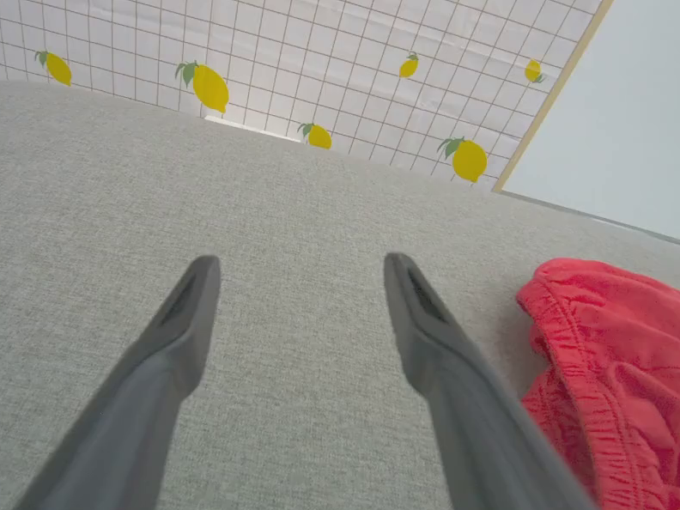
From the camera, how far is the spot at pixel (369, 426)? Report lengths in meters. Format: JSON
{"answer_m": 0.200}
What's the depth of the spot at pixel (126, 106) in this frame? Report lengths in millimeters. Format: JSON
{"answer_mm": 386}
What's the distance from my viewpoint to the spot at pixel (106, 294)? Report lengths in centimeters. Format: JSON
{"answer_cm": 20.5}
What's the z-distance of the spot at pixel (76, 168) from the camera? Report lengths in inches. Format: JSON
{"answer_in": 10.9}
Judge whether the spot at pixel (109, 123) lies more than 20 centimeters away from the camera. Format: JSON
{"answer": true}
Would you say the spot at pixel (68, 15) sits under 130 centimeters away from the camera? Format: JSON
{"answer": true}
